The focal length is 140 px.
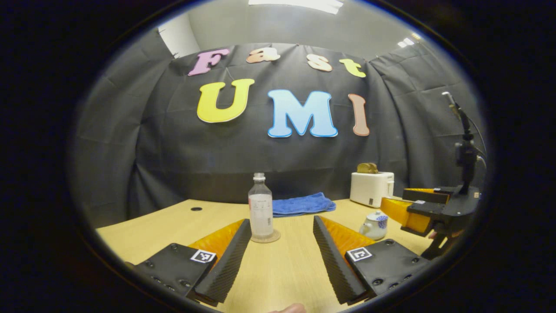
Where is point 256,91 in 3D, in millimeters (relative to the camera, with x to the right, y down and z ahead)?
(-136, -480, 771)

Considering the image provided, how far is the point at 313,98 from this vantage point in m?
0.794

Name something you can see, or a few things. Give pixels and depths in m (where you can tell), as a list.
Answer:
- clear water bottle (261,208)
- round coaster (266,237): 0.349 m
- teapot (375,224): 0.258 m

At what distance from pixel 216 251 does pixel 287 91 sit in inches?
36.10

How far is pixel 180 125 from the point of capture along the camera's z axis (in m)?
0.703

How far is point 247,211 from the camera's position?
629 mm

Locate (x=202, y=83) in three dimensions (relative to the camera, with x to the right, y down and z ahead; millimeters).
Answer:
(-545, -612, 749)

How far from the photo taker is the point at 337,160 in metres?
0.769

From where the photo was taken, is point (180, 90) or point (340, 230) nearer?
point (340, 230)

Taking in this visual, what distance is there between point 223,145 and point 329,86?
0.852 meters

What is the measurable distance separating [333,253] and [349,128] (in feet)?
2.925

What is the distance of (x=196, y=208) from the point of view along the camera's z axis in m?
0.613

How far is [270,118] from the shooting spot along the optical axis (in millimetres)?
759

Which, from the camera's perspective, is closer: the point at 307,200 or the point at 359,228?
the point at 359,228

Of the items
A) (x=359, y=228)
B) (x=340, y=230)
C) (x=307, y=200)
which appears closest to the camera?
(x=340, y=230)

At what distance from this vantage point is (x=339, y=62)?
879 mm

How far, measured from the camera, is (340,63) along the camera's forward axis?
0.880 meters

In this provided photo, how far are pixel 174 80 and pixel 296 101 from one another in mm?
1039
